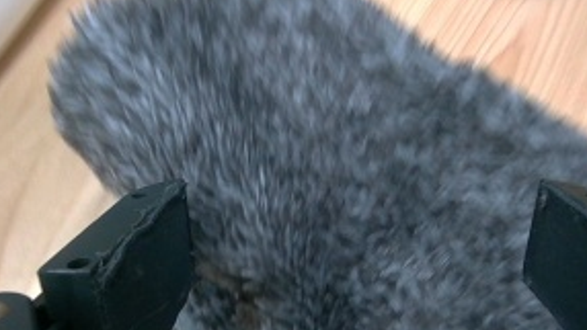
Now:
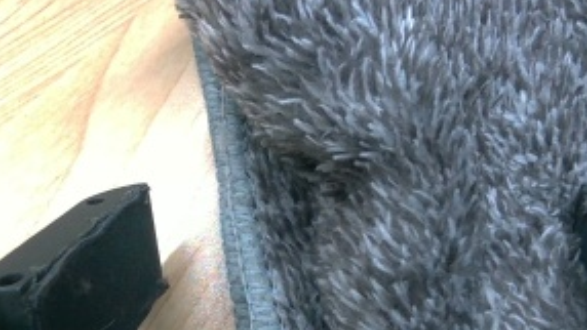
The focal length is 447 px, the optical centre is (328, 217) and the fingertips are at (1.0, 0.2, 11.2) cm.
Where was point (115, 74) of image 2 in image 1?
[24, 209]
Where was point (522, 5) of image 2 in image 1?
[354, 119]
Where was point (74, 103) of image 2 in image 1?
out of view
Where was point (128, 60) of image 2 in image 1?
[34, 196]
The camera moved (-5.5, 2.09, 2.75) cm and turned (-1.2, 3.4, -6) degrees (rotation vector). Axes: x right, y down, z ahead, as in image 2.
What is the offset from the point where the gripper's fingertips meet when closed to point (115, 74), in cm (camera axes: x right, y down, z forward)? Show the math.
In image 1: (24, 209)
Lens distortion: small
Without the rotation = (24, 209) rotated by (1.2, -3.4, 6) degrees = (-14, 164)
Parallax in x = -14 - 115 = -129 px
Pixels from centre = -14 - 328 = -342 px
Depth = (focal length * move right - pixels from centre * move ahead) / parallax = (447 * (-5.5) - (-342) * 2.75) / (-129) = (-2458.5 - (-940.5)) / (-129) = -1518 / (-129) = 11.8 cm
Right of the camera = (x - centre x) * depth / focal length = (115 - 328) * 11.8 / 447 = -5.6 cm
Down from the camera = (y - centre y) * depth / focal length = (74 - 217) * 11.8 / 447 = -3.8 cm
Offset = (right, down, depth) - fingertips = (-5.6, -3.8, 11.8) - (1.0, 0.2, 11.2) = (-6.6, -4.0, 0.6) cm
Between the fingers? no
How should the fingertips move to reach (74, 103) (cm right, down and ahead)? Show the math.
In image 1: out of view, so can't triangulate
Estimated depth: about 11.7 cm
Right of the camera = (x - centre x) * depth / focal length = (74 - 328) * 11.7 / 447 = -6.6 cm
Down from the camera = (y - centre y) * depth / focal length = (103 - 217) * 11.7 / 447 = -3.0 cm
Offset = (right, down, depth) - fingertips = (-6.6, -3.0, 11.7) - (1.0, 0.2, 11.2) = (-7.6, -3.2, 0.5) cm
Between the fingers? no
